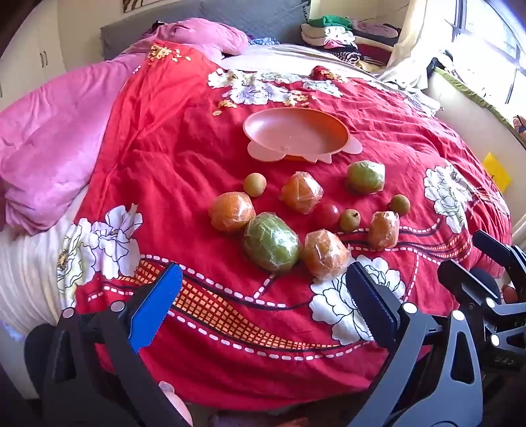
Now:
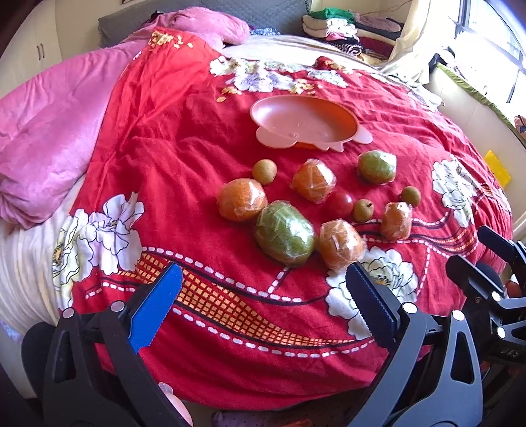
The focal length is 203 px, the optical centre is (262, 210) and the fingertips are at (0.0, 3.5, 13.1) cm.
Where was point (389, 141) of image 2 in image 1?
[380, 150]
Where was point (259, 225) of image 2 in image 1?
[246, 235]
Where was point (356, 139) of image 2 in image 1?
[345, 150]
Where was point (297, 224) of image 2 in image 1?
[281, 234]
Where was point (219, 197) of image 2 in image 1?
[210, 210]
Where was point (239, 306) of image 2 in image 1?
[227, 310]
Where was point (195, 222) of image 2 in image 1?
[189, 233]
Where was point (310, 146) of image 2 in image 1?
[299, 158]
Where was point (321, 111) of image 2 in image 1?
[313, 122]
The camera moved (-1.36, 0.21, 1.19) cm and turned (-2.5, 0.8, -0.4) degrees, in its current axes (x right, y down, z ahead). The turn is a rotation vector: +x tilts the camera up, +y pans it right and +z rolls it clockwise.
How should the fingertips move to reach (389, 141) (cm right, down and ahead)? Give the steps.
Match in image 1: (380, 150)
Lens distortion: too large to triangulate
Depth ≈ 25.3 cm
Right of the camera ≈ 19.3 cm
Down from the camera ≈ -10.5 cm
From the fingertips = (right, down, depth) - fingertips = (19.3, -10.5, 25.3) - (0.0, 3.5, 13.1) = (19.3, -14.0, 12.2) cm
Between the fingers? no
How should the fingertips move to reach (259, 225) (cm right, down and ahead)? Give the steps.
Match in image 1: (246, 235)
Lens distortion: small
Without the rotation = (246, 235) rotated by (2.5, -0.8, 0.4) degrees = (243, 226)
Parallax in x = 243 - 259 = -16 px
Pixels from centre = 243 - 262 = -19 px
Depth = (focal length · move right - pixels from centre · move ahead) / parallax = (203 · (-1.36) - (-19) · 1.19) / (-16) = (-276.08 - (-22.61)) / (-16) = -253.47 / (-16) = 15.8 cm
Right of the camera = (x - centre x) · depth / focal length = (259 - 262) · 15.8 / 203 = -0.2 cm
Down from the camera = (y - centre y) · depth / focal length = (225 - 210) · 15.8 / 203 = 1.2 cm
From the fingertips = (right, down, depth) - fingertips = (-0.2, 1.2, 15.8) - (0.0, 3.5, 13.1) = (-0.2, -2.3, 2.7) cm
Between the fingers? no
